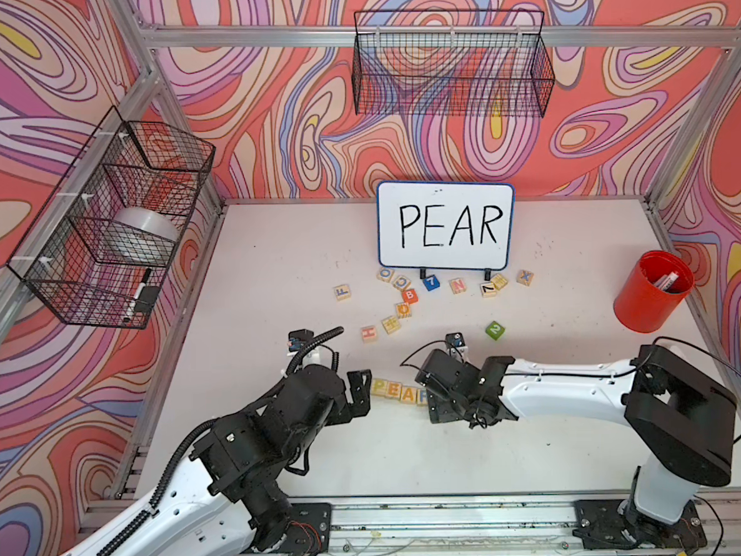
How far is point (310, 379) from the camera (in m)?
0.565
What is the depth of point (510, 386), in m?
0.596
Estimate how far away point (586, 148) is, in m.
1.160
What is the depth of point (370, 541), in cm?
73.8
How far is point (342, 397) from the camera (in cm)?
66.8
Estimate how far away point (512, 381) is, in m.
0.615
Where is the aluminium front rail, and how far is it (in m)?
(461, 530), 0.766 m
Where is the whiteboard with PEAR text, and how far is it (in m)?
(422, 225), 1.024 m
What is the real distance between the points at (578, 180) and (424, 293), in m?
0.544
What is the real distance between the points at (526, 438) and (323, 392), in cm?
46.6
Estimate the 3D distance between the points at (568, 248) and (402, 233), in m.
0.416
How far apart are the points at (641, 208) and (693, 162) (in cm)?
17.1
